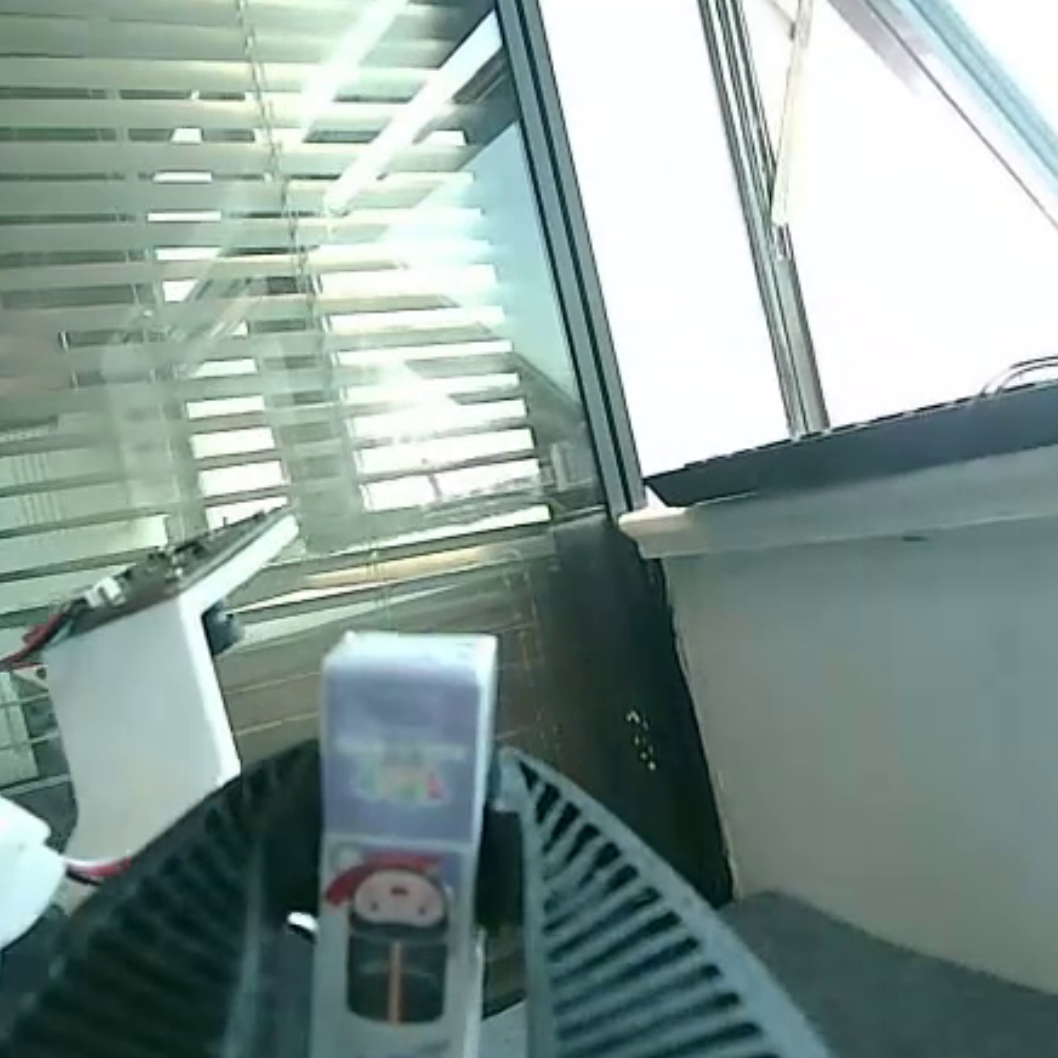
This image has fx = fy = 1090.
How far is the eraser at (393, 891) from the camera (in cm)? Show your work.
Real span ≈ 1.6 cm
Endpoints: (322, 888), (474, 895)
Span in the image = √((474 - 322)² + (895 - 888)²) = 152 px
Distance from the camera = focal length × real span / span in the image = 1090 × 1.6 / 152 = 11.5 cm
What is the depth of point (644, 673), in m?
0.746
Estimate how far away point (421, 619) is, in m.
0.713
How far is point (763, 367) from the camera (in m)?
0.821
